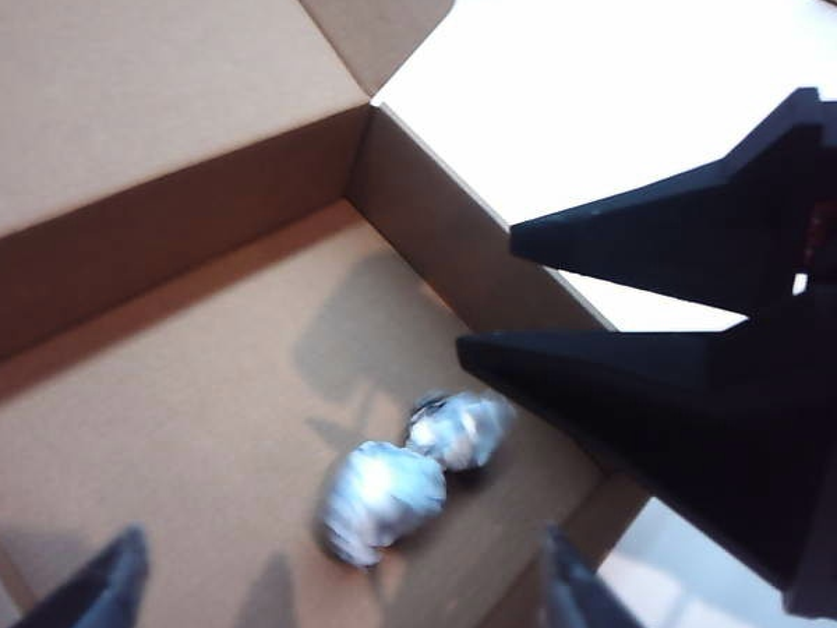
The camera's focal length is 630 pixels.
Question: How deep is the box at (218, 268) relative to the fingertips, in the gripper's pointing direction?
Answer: 18.1cm

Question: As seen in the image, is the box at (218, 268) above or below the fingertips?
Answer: above

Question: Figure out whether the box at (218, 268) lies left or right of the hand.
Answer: left

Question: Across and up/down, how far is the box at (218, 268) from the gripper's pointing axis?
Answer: left: 7.2cm and down: 4.3cm

